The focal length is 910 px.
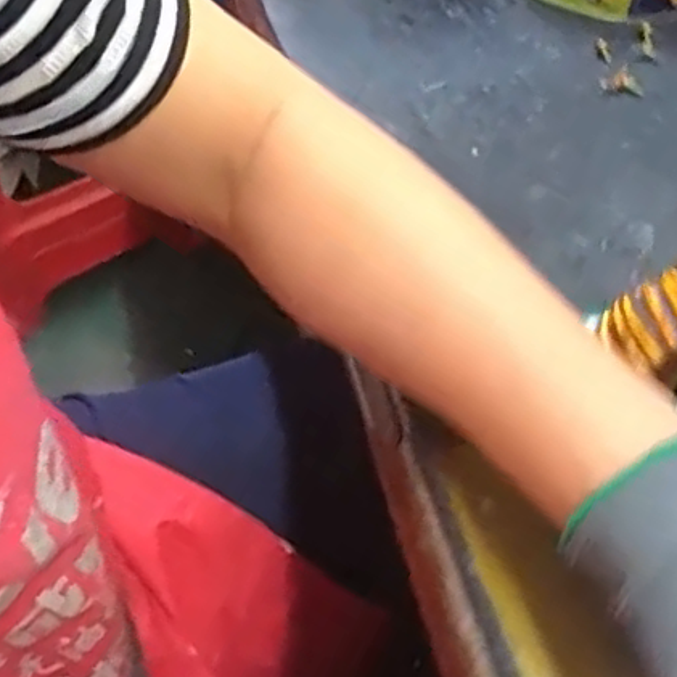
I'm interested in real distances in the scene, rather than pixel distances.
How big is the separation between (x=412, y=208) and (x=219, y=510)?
25.2cm

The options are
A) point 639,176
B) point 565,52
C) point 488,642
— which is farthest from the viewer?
point 565,52

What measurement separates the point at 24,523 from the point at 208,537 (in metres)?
0.232

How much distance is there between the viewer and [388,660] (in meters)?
0.810

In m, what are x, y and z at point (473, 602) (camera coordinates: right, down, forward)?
(0.045, 0.085, 0.313)

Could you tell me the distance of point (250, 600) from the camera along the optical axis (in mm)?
521

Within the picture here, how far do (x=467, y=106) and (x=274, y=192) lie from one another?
0.624ft

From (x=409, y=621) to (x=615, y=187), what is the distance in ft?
1.631

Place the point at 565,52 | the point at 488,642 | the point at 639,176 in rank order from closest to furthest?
the point at 488,642, the point at 639,176, the point at 565,52

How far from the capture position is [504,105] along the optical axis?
0.475 m

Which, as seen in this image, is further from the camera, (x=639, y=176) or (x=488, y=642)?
(x=639, y=176)

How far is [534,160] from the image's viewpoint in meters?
0.447

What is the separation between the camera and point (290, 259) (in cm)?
32.8

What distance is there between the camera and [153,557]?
0.493 m

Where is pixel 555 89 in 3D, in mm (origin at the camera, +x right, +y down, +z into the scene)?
(120, -138, 484)

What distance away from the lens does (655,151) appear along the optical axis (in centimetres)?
45.5

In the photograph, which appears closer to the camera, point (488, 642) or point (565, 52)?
point (488, 642)

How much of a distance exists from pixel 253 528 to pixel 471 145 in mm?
239

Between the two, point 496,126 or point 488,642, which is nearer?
point 488,642

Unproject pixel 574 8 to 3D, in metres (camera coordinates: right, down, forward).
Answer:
(0.145, -0.202, 0.531)

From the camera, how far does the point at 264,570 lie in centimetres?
52.5

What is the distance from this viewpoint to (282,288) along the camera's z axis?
340 mm

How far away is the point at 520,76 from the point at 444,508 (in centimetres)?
26.9
